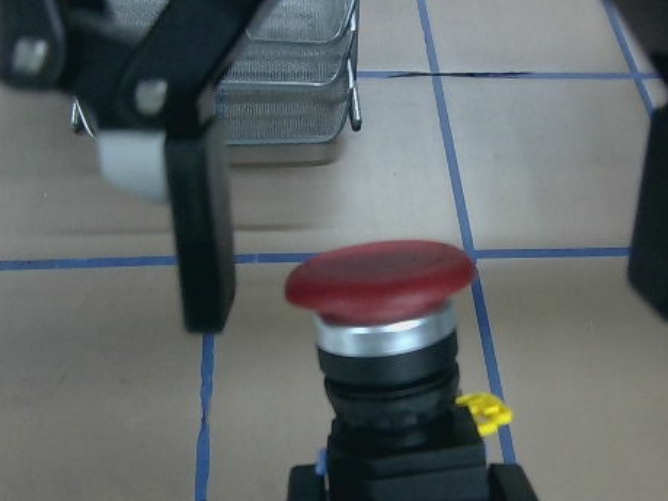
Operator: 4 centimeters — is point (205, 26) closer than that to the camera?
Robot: No.
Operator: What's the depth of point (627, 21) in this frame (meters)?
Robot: 0.121 meters.
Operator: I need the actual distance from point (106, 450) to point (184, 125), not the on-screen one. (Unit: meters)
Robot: 0.466 meters.
